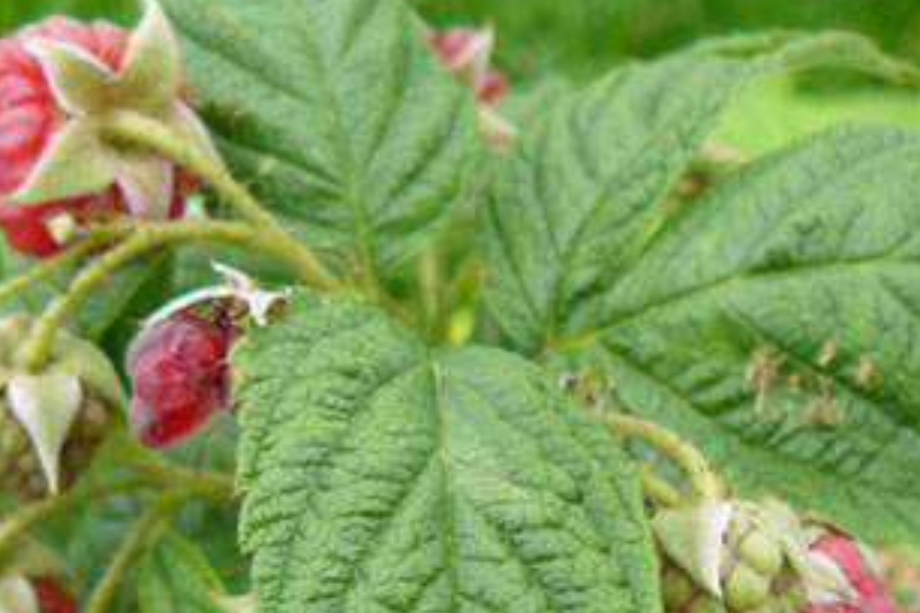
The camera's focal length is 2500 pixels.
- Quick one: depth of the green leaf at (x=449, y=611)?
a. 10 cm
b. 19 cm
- b
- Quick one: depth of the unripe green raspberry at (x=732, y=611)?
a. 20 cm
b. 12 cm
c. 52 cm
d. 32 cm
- a
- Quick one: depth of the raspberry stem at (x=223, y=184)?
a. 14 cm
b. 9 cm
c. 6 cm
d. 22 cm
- d
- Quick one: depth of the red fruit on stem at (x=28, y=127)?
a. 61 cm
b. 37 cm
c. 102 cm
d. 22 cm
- d
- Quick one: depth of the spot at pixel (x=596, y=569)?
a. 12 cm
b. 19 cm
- b
